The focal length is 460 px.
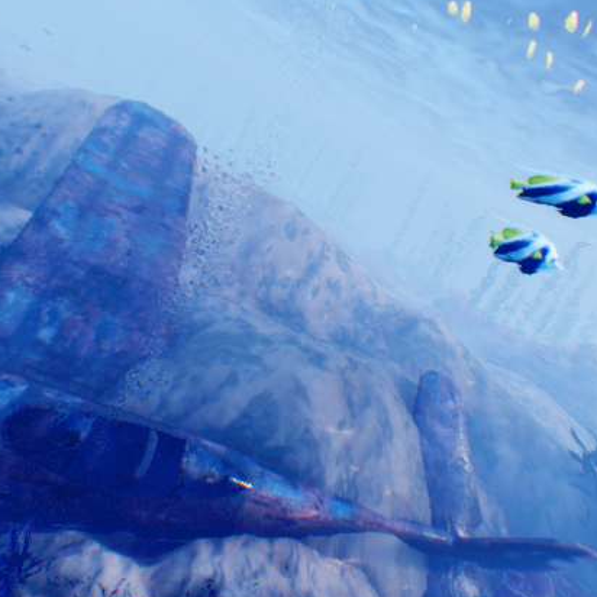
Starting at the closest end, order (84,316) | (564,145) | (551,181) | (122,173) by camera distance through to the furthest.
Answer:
(551,181) < (84,316) < (122,173) < (564,145)

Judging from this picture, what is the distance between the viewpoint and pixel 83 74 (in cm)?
5311

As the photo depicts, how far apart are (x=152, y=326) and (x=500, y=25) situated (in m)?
17.4

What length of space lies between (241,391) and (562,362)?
72.2 feet

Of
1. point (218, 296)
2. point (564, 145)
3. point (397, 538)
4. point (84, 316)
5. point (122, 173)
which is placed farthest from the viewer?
point (564, 145)

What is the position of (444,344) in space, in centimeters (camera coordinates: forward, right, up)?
(1112, 351, -103)

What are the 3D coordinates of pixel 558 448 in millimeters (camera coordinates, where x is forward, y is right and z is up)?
(10585, 5865, -3304)

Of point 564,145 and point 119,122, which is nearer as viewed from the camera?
point 119,122

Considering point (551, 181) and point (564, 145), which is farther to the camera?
point (564, 145)

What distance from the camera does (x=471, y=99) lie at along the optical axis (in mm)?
26927

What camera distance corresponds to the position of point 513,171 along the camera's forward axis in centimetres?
4033

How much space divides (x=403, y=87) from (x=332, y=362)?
31746mm

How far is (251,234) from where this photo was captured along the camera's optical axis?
11.1 metres

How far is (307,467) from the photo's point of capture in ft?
20.6

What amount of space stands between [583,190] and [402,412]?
16.8ft

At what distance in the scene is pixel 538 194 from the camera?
334 cm

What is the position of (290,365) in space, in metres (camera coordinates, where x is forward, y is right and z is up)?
(7.12, -0.10, -0.96)

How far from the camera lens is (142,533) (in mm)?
5740

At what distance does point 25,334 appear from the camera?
6.67 metres

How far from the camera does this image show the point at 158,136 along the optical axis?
9.12m

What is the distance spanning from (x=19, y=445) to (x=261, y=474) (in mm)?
2597

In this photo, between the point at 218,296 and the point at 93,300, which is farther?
the point at 218,296

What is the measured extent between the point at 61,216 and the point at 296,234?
5467 millimetres
